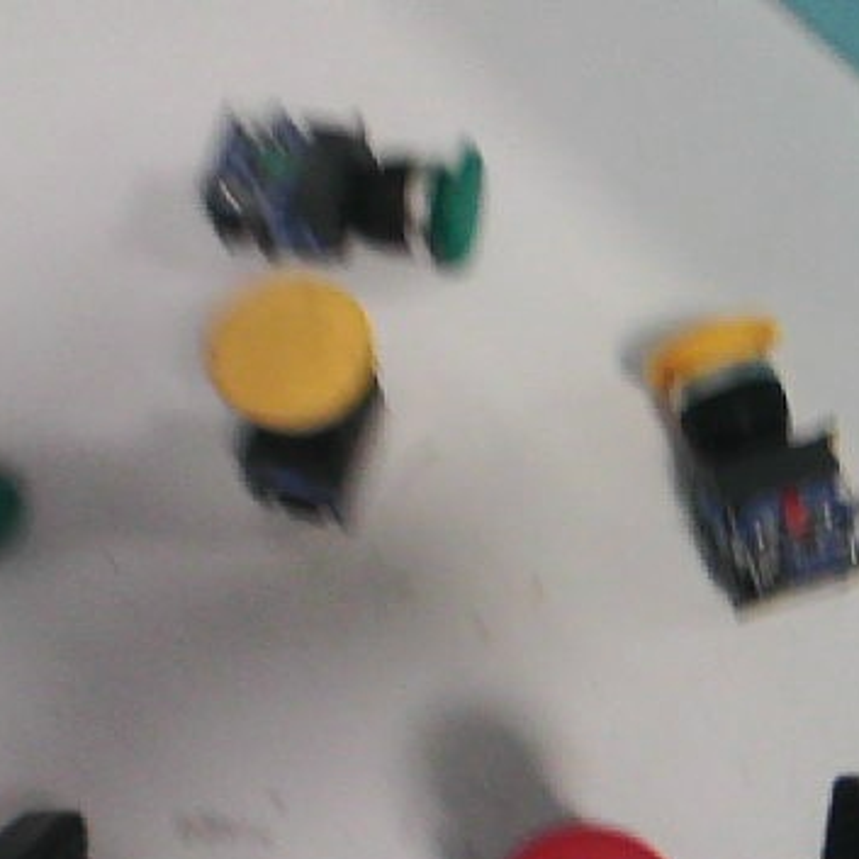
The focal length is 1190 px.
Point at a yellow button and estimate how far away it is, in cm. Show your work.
Location: (293, 358)
Edge pixels: (208, 354), (373, 354)
Span in pixels = 373 - 208 = 165 px
Physical span ≈ 3.7 cm
Distance = focal length * physical span / span in pixels = 1190 * 3.7 / 165 = 26.7 cm
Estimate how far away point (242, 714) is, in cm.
31.8
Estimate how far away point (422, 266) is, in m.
0.36
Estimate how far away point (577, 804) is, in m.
0.31
